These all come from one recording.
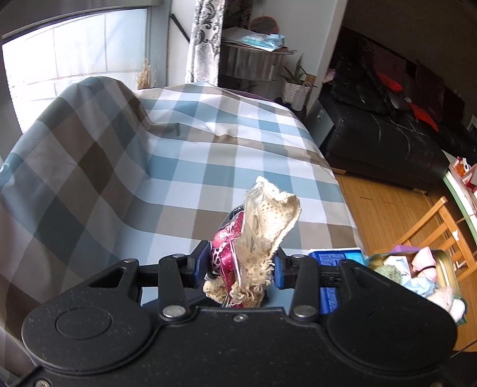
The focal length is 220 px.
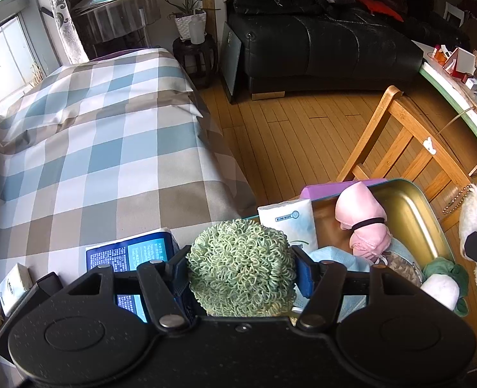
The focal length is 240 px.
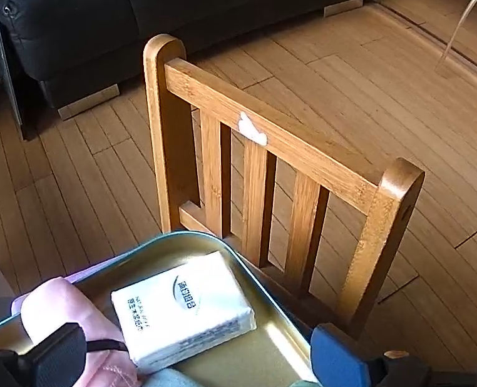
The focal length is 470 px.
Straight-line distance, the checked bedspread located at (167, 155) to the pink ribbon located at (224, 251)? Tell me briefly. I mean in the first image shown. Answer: Close to 38.7 cm.
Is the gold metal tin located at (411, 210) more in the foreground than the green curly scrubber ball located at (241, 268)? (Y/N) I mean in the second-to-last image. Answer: N.
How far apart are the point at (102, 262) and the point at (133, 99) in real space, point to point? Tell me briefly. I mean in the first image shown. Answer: Somewhere around 36.6 cm.
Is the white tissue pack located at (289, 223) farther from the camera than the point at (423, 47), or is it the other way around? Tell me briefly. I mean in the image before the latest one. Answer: Probably the point at (423, 47).
